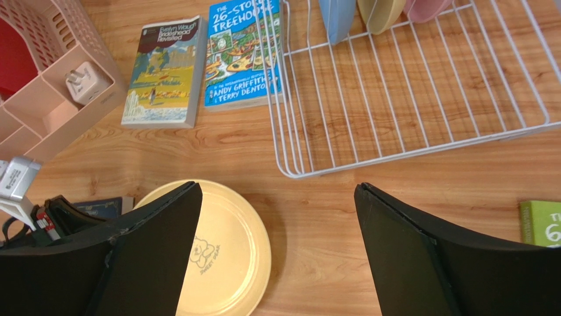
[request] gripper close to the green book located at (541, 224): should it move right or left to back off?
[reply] left
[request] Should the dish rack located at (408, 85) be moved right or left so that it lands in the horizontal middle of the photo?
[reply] left
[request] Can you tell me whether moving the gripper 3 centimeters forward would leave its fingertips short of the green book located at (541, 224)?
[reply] Yes
